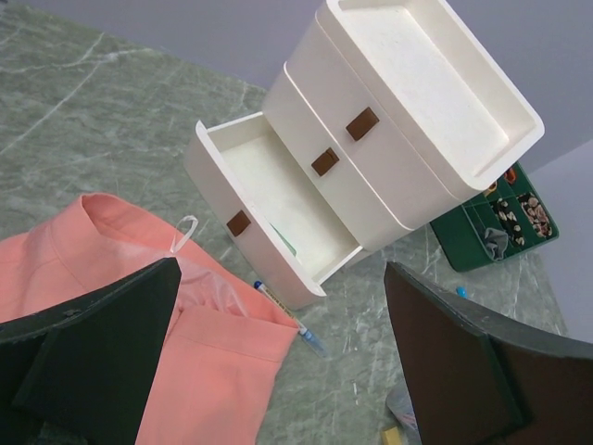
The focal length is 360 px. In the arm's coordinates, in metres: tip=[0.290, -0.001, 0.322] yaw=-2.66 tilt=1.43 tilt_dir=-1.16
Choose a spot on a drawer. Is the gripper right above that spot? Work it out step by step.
Drawer: pixel (260, 218)
Going straight down, the gripper lands at: (156, 369)
Gap right in the image ~ 0.076 m
Gap up in the image ~ 0.170 m
Image right, in the arm's axes = (cos(yaw), sin(yaw)) = (cos(-2.66), sin(-2.66)) = (-0.886, -0.463)
Image up, in the arm's axes = (-sin(yaw), cos(yaw)) = (0.463, -0.886)
Move = gap right * image right + gap up * image up = 0.076 * (-0.886, -0.463) + 0.170 * (0.463, -0.886) = (0.011, -0.186) m
Target = tip + move = (0.290, -0.001) + (0.011, -0.186) = (0.301, -0.187) m
Length of the move = sqrt(0.011**2 + (-0.186)**2) = 0.186 m
Lined up (within 0.02 m)? 0.186 >= 0.02, so no
